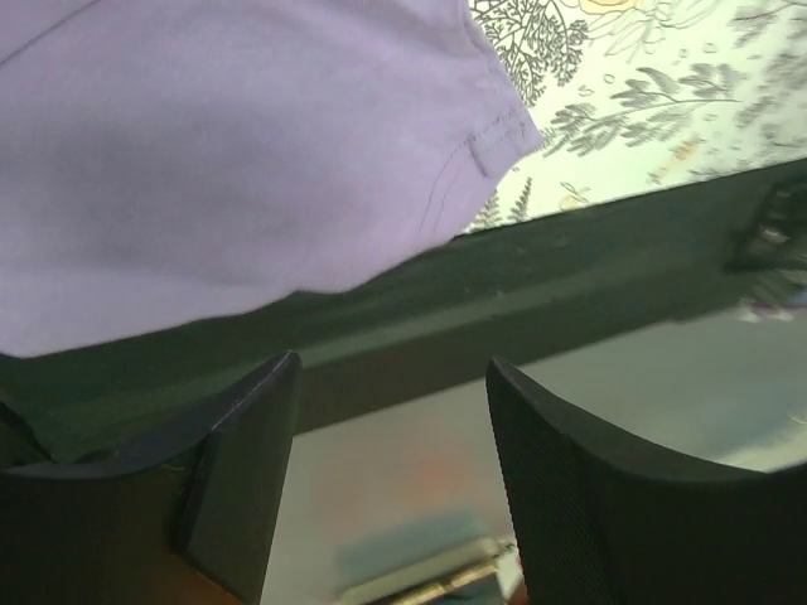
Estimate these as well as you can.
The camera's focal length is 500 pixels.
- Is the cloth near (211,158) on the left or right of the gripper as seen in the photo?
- Left.
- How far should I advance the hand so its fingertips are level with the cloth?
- Roughly 6 cm.
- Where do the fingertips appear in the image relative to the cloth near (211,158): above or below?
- Below.
